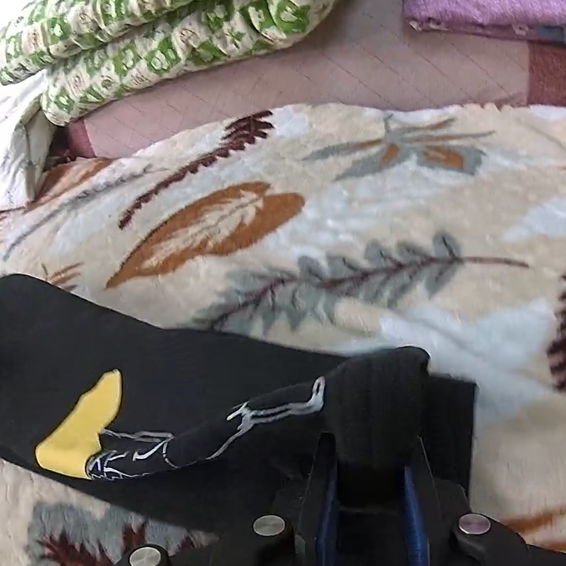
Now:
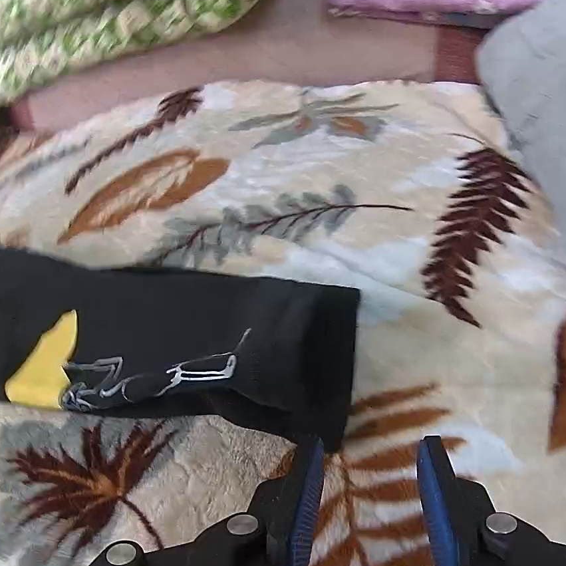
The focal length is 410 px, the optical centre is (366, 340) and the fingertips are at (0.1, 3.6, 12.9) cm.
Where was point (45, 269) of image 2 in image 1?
[88, 317]
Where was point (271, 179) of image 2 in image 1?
[356, 222]
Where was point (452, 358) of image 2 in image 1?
out of view
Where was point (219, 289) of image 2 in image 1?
[291, 364]
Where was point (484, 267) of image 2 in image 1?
out of view
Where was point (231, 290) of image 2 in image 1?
[306, 367]
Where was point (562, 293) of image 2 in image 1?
out of view
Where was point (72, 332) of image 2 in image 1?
[115, 396]
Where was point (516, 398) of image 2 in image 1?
out of view
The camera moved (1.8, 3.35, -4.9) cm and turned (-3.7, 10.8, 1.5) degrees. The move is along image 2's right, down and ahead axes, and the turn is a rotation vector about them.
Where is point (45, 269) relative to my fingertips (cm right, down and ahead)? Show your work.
In image 1: (88, 317)
Lens distortion: too large to triangulate
Estimated depth ~ 22.2 cm
Right of the camera ~ -22.9 cm
Down from the camera ~ -5.1 cm
Offset = (right, down, depth) - fingertips = (-22.9, -5.1, 22.2) - (0.1, 3.6, 12.9) = (-23.0, -8.7, 9.3) cm
Between the fingers? no
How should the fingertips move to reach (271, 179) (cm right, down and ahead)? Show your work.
In image 1: (356, 222)
Lens distortion: too large to triangulate
Estimated depth ~ 30.8 cm
Right of the camera ~ -7.7 cm
Down from the camera ~ -13.0 cm
Offset = (right, down, depth) - fingertips = (-7.7, -13.0, 30.8) - (0.1, 3.6, 12.9) = (-7.8, -16.6, 17.9) cm
Between the fingers? no
